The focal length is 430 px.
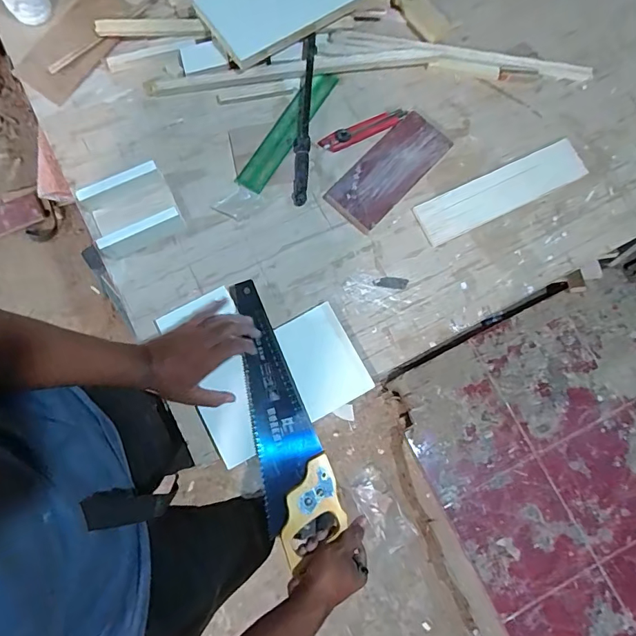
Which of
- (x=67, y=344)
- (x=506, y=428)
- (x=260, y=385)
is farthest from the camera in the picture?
(x=506, y=428)

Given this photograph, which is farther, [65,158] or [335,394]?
[65,158]

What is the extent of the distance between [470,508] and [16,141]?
191.3 centimetres

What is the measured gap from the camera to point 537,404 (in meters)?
1.24

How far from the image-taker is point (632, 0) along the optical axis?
2.588 ft

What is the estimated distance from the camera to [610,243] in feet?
2.30

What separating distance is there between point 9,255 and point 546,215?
1.57 metres

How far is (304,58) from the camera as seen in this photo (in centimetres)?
74.2

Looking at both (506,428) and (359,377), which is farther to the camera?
(506,428)

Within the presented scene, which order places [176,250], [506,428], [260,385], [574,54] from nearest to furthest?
[260,385], [176,250], [574,54], [506,428]

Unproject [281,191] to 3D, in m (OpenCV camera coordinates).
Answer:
(-0.060, -0.206, 0.706)

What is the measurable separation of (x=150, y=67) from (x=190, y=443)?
630mm

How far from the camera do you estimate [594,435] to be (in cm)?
122.4

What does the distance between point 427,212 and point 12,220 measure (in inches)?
55.75

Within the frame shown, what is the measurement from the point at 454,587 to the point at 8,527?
1234mm

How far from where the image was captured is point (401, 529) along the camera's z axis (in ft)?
4.09

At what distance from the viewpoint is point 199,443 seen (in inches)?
24.79

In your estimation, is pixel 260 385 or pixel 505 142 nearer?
pixel 260 385

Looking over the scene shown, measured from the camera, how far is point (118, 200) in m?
0.68

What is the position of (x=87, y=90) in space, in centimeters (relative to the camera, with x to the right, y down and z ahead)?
(-38.6, -38.2, 72.9)

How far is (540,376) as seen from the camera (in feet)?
4.12

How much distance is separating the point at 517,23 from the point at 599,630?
142.1cm

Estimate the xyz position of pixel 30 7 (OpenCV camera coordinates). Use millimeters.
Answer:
(-491, -529, 740)
